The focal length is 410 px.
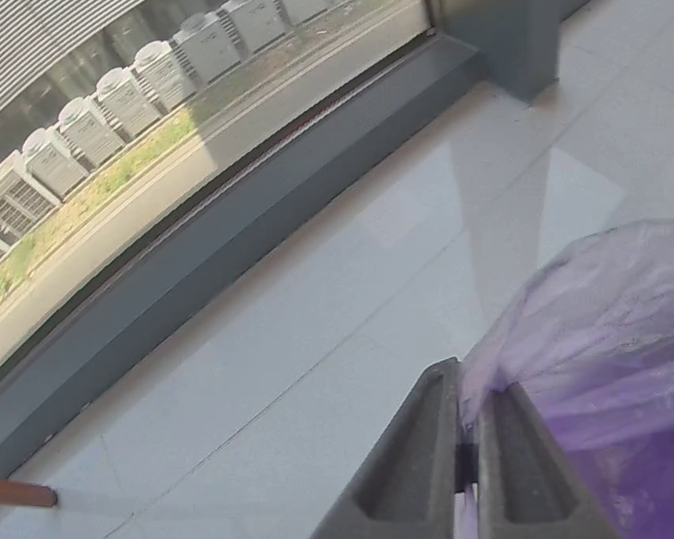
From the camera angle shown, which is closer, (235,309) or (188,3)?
(188,3)

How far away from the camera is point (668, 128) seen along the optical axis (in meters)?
0.34

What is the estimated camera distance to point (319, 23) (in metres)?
0.39

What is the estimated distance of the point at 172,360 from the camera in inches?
17.45

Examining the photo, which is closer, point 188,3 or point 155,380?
point 188,3

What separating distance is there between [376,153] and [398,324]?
192 mm

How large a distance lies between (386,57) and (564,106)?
0.760ft

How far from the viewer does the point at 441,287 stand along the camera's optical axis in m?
0.38

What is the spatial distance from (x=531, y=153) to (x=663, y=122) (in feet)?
0.56

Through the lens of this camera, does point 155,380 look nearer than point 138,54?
No

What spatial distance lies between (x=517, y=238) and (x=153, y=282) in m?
0.37

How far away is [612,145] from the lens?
361 millimetres

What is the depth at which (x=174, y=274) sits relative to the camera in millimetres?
425

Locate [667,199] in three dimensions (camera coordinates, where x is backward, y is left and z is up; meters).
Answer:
(-0.319, -0.329, 0.055)

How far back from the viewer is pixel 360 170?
1.481ft

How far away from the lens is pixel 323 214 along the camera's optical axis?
45.5cm

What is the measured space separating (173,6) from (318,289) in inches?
11.70

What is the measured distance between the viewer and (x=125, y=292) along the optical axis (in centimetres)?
43.7

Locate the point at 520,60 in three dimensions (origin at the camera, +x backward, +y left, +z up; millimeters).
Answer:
(-369, -194, 224)

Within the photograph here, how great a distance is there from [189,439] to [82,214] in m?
0.24

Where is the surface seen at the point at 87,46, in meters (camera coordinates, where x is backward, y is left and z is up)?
(-0.305, 0.228, 0.172)
